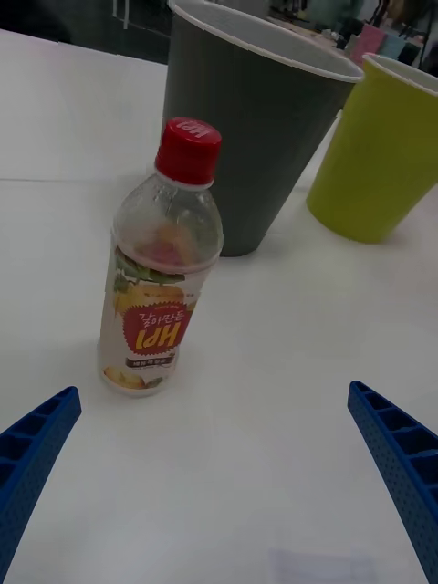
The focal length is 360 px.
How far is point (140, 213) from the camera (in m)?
0.191
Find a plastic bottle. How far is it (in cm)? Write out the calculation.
Location: (160, 273)
Edges: (111, 235), (207, 275)
Size in the image = √((207 − 111)² + (275 − 235)²) = 104 px
Physical size ≈ 6.1 cm
Distance from the camera = focal length × physical size / size in the image = 360 × 6.1 / 104 = 21.1 cm
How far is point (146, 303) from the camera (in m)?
0.220
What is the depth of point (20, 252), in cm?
36.6
